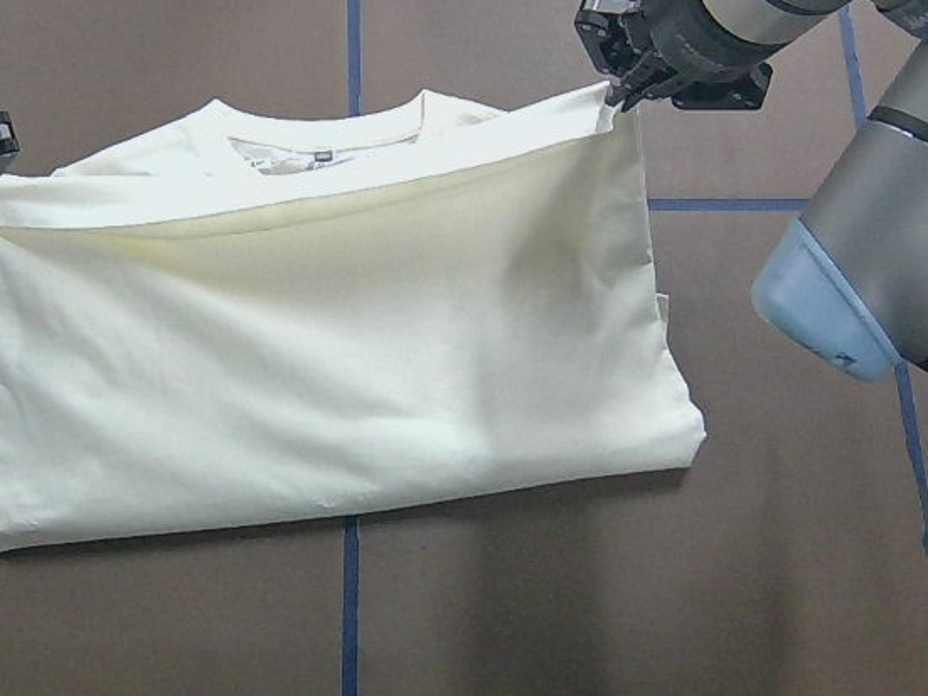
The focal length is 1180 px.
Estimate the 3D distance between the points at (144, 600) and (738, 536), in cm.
40.9
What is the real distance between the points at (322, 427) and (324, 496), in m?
0.049
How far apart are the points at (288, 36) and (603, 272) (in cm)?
32.3
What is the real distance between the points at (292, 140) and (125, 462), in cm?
28.5
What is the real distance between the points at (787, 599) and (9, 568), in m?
0.526
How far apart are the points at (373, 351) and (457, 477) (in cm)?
11.3
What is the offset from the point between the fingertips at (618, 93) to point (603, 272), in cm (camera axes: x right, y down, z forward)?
0.1, 11.7, 5.7
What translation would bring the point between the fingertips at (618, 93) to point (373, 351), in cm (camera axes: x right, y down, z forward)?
-16.6, 17.4, 5.3
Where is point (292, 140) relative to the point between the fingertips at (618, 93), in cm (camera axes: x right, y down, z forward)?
-22.9, 1.1, 11.9
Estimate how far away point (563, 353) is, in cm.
83.3
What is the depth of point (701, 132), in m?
0.928
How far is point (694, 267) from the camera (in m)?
0.886
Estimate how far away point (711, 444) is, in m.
0.829
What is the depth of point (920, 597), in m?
0.796
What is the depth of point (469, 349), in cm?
84.6
